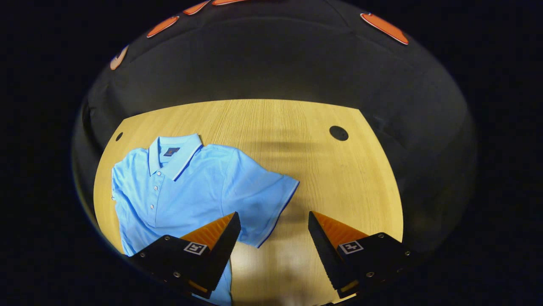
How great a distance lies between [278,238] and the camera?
0.525ft

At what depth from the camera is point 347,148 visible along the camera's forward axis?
0.845 ft

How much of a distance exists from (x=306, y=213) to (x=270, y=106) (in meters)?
0.297

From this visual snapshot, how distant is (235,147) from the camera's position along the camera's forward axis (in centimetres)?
25.6

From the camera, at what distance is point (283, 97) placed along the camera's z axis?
0.352m

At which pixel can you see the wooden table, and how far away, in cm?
[339, 178], 21.4 cm

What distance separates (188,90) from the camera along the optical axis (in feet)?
0.983

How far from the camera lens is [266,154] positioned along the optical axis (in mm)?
244

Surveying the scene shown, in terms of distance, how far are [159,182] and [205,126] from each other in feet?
0.593

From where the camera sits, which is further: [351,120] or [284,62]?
[351,120]

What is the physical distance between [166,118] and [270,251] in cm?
46.8

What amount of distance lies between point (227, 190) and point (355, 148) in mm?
276

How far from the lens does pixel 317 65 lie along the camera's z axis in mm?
235

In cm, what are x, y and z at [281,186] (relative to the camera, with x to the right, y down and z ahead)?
(1.3, 5.4, 21.3)

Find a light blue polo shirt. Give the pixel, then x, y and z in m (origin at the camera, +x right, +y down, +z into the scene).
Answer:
(186,186), at (-0.159, 0.063, 0.211)

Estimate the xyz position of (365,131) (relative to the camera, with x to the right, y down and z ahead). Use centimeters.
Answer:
(24.5, -7.5, 29.5)

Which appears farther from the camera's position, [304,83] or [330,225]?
[304,83]

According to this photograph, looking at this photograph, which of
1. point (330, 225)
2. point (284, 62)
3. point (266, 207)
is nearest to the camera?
point (330, 225)

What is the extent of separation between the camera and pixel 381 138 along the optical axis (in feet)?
1.350
